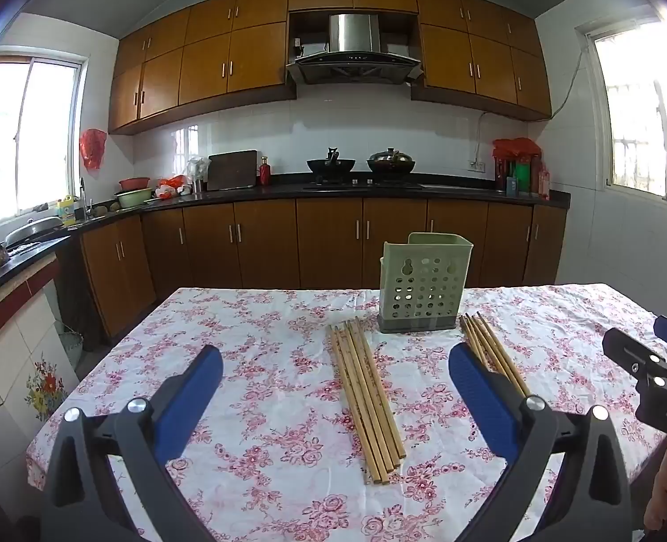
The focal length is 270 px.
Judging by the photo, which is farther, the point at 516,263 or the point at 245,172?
the point at 245,172

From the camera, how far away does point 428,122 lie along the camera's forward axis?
1752mm

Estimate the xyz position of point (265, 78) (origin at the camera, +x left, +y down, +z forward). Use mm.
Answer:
(433, -1214, 1371)

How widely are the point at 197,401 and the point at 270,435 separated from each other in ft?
0.59

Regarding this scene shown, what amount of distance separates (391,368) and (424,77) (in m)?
1.77

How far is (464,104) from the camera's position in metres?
1.61

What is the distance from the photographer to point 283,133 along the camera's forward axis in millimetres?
1831

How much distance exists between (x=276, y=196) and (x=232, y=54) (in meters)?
1.10

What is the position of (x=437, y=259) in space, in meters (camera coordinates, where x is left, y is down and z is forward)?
(-0.143, -0.015, 0.357)

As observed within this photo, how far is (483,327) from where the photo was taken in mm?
386

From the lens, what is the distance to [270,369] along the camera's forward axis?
12.70 inches

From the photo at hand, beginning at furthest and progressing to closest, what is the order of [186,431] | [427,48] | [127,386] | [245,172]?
[245,172] > [427,48] > [127,386] > [186,431]

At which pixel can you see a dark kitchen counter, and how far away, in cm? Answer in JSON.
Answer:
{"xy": [339, 188], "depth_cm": 149.3}

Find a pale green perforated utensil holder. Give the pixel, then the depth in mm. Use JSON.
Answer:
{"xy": [423, 288], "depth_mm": 376}

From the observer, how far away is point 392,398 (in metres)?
0.27

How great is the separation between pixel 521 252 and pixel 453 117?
1138mm

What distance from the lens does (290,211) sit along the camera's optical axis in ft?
4.85

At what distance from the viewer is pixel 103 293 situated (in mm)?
1164

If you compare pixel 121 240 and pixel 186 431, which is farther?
pixel 121 240
